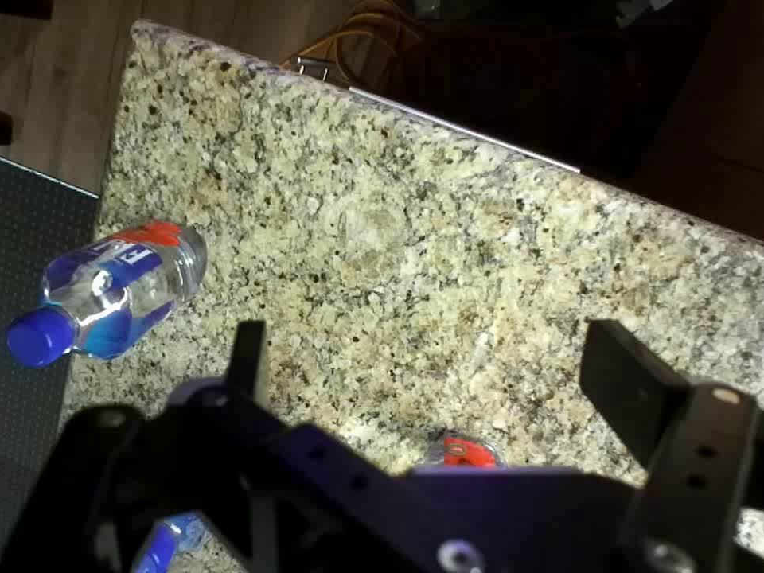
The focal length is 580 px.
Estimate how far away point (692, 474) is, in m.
0.087
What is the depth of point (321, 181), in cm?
44.0
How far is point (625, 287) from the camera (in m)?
0.415
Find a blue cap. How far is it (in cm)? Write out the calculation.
Pixel: (39, 337)
Opposite edges: (26, 313), (54, 360)
Size in the image = sqrt((54 - 26)**2 + (360 - 313)**2) = 55 px
Physical size ~ 3.0 cm
Depth = focal length * physical size / size in the image = 580 * 3.0 / 55 = 31.6 cm
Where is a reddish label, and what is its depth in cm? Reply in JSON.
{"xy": [466, 454], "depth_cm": 44.9}
